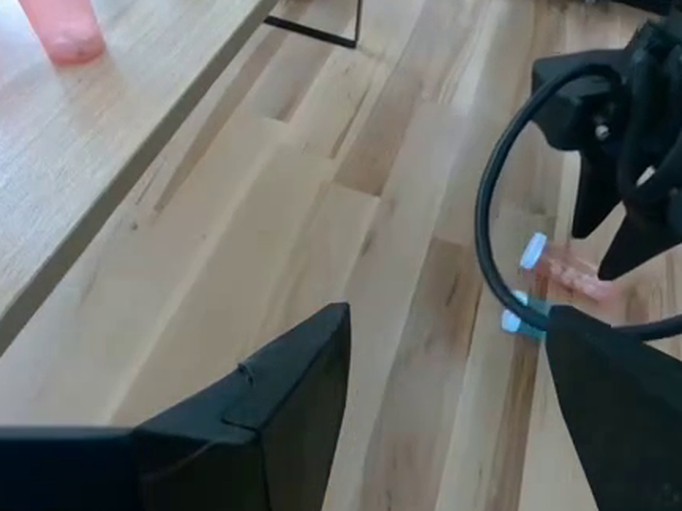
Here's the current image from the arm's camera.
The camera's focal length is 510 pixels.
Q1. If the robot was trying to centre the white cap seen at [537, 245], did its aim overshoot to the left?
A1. yes

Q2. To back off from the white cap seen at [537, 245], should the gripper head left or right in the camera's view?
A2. left

